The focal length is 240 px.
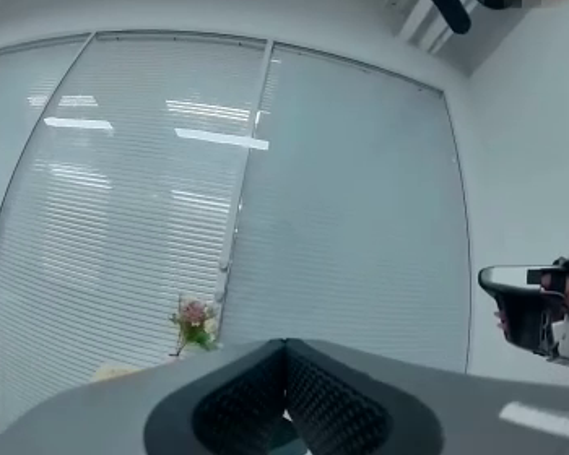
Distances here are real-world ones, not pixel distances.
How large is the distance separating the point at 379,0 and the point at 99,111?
2162mm

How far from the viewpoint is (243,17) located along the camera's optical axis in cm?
118.9

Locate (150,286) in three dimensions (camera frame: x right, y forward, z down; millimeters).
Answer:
(-477, 802, 213)

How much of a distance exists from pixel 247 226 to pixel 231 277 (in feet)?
0.64

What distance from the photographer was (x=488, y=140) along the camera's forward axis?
1234mm

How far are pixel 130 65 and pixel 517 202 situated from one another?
217.8 cm

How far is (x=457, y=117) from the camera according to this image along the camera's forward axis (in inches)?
49.19

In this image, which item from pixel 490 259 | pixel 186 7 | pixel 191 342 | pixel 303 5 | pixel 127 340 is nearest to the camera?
pixel 191 342

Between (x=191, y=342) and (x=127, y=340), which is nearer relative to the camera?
(x=191, y=342)

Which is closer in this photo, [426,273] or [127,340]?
[127,340]

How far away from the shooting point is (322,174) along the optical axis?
1.00 m

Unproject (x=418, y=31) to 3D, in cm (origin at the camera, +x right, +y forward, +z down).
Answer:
(93.8, 130.8, -137.8)

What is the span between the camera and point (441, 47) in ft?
4.71

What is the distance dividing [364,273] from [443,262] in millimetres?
407

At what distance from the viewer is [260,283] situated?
2.821ft

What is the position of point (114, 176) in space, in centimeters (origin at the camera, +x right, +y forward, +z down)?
(-69.0, 87.3, -20.5)

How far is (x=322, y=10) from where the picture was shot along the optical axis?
1316 mm

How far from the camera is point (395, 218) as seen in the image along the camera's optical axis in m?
1.00

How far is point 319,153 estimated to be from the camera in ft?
3.36

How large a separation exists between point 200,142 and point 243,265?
0.54 m

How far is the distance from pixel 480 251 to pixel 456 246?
0.567ft

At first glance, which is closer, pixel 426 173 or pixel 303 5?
pixel 426 173

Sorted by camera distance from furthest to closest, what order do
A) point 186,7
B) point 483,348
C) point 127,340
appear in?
point 186,7 > point 483,348 > point 127,340
